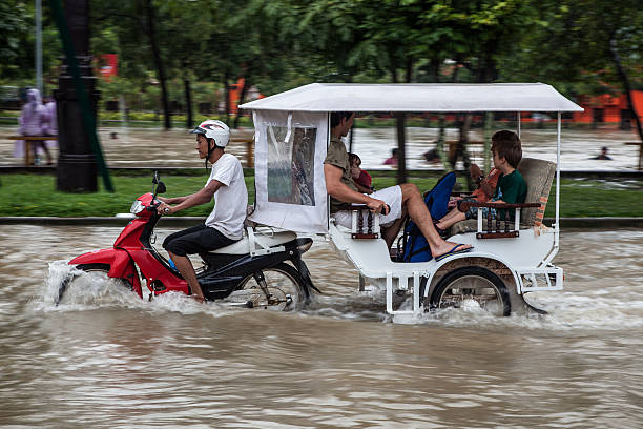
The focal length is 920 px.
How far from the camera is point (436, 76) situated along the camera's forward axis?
51.1 ft

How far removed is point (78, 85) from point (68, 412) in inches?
405

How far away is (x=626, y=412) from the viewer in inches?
209

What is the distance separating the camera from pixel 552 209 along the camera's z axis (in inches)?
567

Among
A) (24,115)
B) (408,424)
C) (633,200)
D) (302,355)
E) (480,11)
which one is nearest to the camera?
(408,424)

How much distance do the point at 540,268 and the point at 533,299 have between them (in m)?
1.13

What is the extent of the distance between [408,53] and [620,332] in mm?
6854

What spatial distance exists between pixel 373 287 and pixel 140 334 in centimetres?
273

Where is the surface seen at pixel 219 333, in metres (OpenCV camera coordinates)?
(-0.79, 0.92, 7.05)

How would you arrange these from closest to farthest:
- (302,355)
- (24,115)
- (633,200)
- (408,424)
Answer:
1. (408,424)
2. (302,355)
3. (633,200)
4. (24,115)

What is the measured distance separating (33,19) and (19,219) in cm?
2226

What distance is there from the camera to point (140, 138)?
106 ft

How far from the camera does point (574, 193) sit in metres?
16.5

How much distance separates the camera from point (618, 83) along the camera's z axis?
19969 mm

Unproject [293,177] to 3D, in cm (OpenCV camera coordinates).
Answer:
(-23, -31, 754)

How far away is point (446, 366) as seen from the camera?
6.22m

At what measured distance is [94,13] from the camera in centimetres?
3098

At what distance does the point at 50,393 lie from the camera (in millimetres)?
5609

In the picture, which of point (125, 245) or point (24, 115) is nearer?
point (125, 245)

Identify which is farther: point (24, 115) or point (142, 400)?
point (24, 115)

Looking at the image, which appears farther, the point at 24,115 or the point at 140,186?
the point at 24,115

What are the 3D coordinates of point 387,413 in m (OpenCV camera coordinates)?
(0.37, 1.13, 5.21)

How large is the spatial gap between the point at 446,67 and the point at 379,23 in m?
6.18
